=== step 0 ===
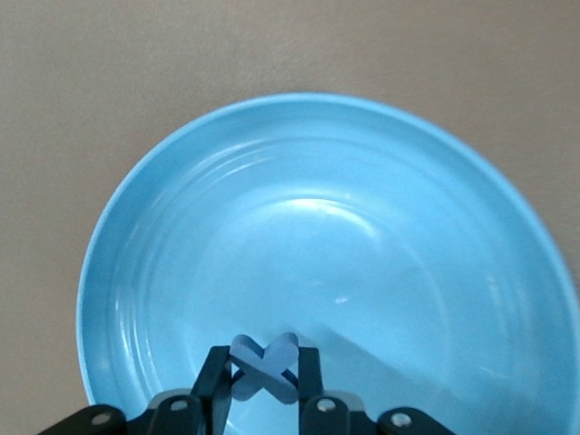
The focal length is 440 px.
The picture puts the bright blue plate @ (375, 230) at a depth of seventeen centimetres.
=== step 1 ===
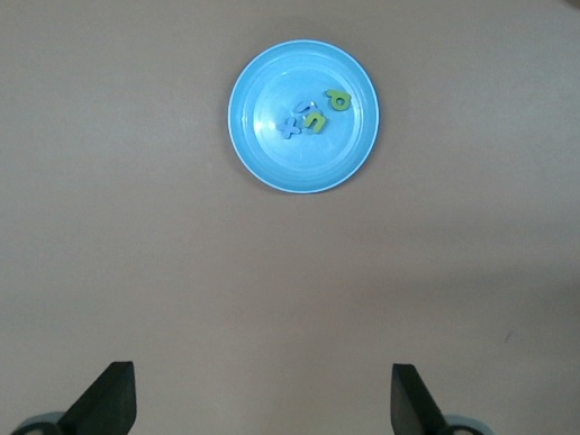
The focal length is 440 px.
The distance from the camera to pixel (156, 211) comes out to sixty-two centimetres.
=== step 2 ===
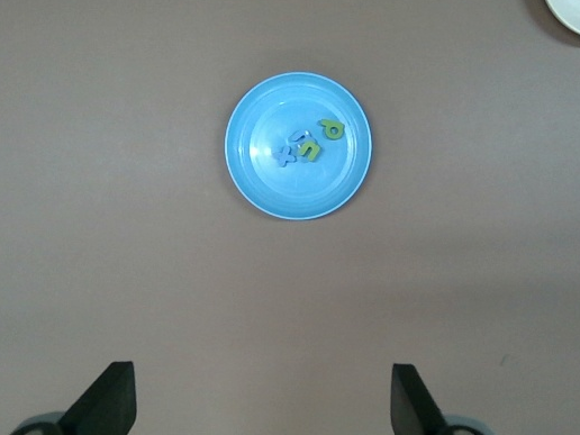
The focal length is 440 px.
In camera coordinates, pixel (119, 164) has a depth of sixty-two centimetres.
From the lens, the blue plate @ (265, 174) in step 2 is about sixty-one centimetres away.
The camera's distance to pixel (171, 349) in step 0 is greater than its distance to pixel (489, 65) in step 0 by three centimetres.
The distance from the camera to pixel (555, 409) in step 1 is sixty-four centimetres.
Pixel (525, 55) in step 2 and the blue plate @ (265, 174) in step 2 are forty centimetres apart.
